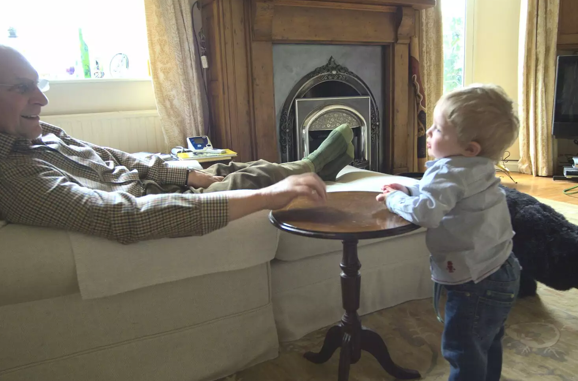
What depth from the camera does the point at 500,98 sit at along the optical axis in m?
1.06

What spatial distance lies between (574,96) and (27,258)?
4.31m

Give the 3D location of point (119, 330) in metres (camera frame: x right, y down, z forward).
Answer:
(-0.47, 0.39, 1.29)

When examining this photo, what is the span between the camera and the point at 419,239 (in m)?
1.89

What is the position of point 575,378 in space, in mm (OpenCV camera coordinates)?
(855, 563, 1358)

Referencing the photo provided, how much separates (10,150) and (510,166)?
14.4 ft

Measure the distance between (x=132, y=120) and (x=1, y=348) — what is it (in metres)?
1.89

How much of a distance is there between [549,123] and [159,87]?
3400 mm

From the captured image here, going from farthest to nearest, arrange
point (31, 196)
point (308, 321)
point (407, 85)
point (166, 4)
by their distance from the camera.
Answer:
point (407, 85)
point (166, 4)
point (308, 321)
point (31, 196)

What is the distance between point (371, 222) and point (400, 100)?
2422mm

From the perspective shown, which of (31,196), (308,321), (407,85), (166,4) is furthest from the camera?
(407,85)

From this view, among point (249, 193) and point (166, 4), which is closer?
point (249, 193)

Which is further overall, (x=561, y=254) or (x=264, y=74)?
(x=264, y=74)

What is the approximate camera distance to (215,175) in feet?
6.43

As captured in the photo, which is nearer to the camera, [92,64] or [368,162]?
[92,64]

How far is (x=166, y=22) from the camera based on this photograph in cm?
274

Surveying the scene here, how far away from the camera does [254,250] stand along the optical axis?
1412 millimetres

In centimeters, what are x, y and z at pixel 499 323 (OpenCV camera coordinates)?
(52, 33, 114)

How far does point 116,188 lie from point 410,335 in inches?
45.1

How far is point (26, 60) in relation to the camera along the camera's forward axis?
1.35 meters

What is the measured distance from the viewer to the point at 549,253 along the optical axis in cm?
170

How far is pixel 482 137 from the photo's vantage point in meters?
1.07

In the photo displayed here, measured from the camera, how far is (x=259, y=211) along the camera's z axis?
56.4 inches
